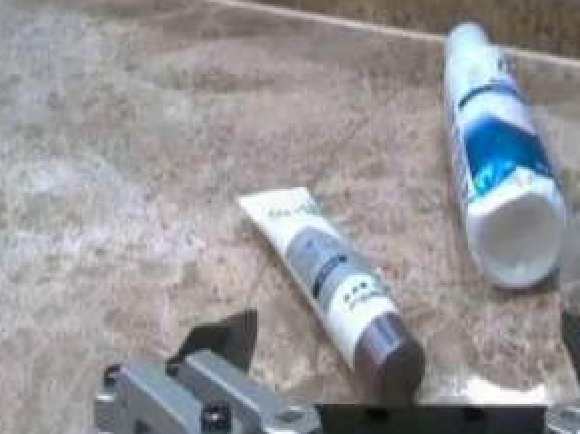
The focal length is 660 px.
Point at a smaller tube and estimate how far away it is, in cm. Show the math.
Pixel: (356, 308)
Opposite edges: (313, 307), (370, 269)
Span in the image = sqrt((370 - 313)**2 + (307 - 269)**2) = 69 px
Actual span ~ 2.3 cm
Depth = focal length * actual span / span in the image = 660 * 2.3 / 69 = 22.0 cm
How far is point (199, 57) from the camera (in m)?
0.44
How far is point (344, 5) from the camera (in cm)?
44.6
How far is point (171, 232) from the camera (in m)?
0.30
